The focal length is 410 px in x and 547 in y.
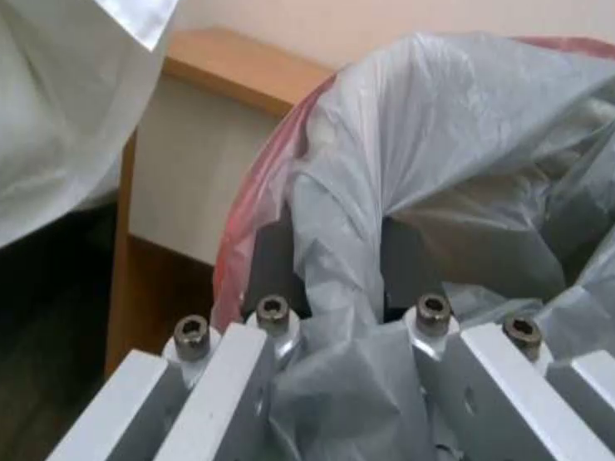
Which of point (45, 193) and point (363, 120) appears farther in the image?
point (45, 193)

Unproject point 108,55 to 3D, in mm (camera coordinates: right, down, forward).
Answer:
(-141, -93, 278)

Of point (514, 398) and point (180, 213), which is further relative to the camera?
point (180, 213)

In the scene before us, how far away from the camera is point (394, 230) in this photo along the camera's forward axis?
13.1cm

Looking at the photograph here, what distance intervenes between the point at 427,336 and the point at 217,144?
353mm

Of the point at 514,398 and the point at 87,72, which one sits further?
the point at 87,72

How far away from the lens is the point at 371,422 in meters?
0.094

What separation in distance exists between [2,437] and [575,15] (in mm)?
968

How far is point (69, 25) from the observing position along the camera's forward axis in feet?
0.827

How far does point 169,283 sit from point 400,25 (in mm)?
505

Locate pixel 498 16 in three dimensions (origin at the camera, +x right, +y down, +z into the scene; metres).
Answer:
(0.315, -0.266, 0.666)

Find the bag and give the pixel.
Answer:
(491, 176)

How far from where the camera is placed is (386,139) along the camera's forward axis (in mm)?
138

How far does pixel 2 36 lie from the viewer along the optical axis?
237 mm

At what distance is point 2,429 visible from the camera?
1.722 feet

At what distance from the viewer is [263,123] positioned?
404 millimetres

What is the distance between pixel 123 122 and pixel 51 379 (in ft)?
1.473

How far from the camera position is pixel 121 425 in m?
0.072
